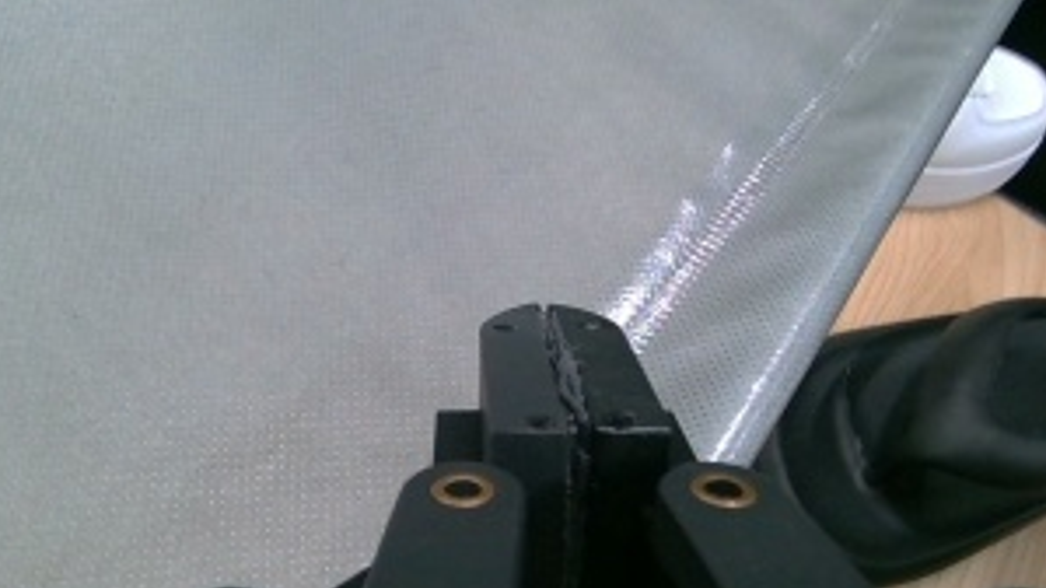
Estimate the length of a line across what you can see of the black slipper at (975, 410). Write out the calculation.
True span ≈ 9.7 cm
Opposite edges: (934, 319), (1025, 519)
Span in the image = √((1025 - 934)² + (519 - 319)²) = 220 px
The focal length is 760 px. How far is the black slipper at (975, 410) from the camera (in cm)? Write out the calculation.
Depth = focal length × true span / span in the image = 760 × 9.7 / 220 = 33.5 cm
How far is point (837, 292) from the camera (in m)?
0.132
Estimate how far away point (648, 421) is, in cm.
8.0
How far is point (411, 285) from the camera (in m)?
0.123
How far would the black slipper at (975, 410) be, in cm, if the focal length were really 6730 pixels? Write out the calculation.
Depth = focal length × true span / span in the image = 6730 × 9.7 / 220 = 296.7 cm
